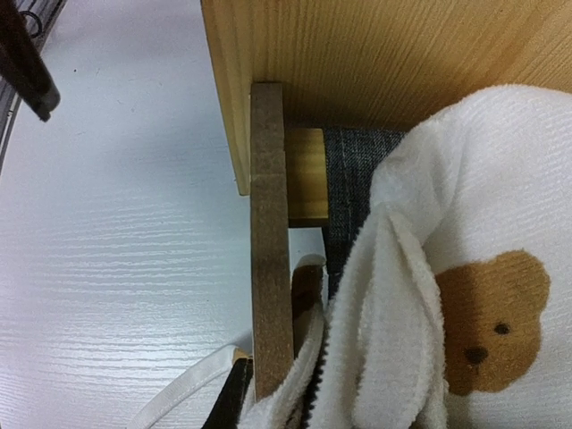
**Question:** How much distance separates the camera from the spot at pixel (x=396, y=164) (cm)? Tell me briefly.
**Answer:** Somewhere near 7 cm.

**Question:** Camera distance of the spot at pixel (x=246, y=29) (cm)? Tell me briefly.
**Answer:** 7 cm or so.

**Question:** Given 5.5 cm, is the spot at pixel (x=335, y=110) nearer the camera than that? (yes/no)
**Answer:** no

**Question:** What's the depth to the spot at pixel (x=413, y=397) (cm)? Tell me briefly.
**Answer:** 5 cm, roughly.

**Question:** Farther one, the spot at pixel (x=50, y=238) or the spot at pixel (x=479, y=277)? Answer in a sentence.
**Answer:** That would be the spot at pixel (x=50, y=238).

**Question:** Work out how far the spot at pixel (x=329, y=162) is from the camera's viewpoint. Measure in cm. Tell me briefly.
**Answer:** Around 10 cm.

